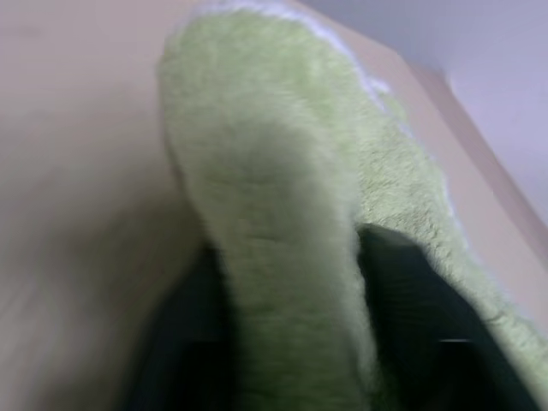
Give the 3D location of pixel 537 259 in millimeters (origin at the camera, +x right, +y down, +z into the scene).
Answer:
(302, 61, 382)

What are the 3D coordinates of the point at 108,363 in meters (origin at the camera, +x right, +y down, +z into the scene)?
(-0.038, 0.036, 0.076)

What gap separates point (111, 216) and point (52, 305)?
0.03m

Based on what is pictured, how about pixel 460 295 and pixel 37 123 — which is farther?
pixel 37 123

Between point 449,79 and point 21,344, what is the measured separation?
0.65 m

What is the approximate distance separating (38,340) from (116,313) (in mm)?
16

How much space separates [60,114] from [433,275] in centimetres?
10.7

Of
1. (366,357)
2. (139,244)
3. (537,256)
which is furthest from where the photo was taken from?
(537,256)

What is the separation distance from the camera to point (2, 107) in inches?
3.46

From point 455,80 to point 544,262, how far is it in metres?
0.32

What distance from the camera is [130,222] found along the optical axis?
93 millimetres

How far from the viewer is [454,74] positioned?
1.810 ft

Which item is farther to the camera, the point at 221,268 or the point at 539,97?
the point at 539,97

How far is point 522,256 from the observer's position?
35.3 centimetres

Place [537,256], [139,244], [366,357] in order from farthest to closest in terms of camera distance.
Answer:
[537,256] > [139,244] > [366,357]

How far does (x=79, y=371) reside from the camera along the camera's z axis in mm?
73

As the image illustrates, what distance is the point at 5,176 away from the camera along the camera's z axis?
0.08 metres

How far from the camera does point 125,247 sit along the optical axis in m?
0.09

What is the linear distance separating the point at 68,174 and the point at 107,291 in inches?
1.35

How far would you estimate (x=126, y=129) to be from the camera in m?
0.11

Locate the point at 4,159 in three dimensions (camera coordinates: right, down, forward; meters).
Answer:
(-0.067, -0.012, 0.083)

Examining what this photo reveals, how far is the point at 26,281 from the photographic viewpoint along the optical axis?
0.07 metres

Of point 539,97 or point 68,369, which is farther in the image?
point 539,97
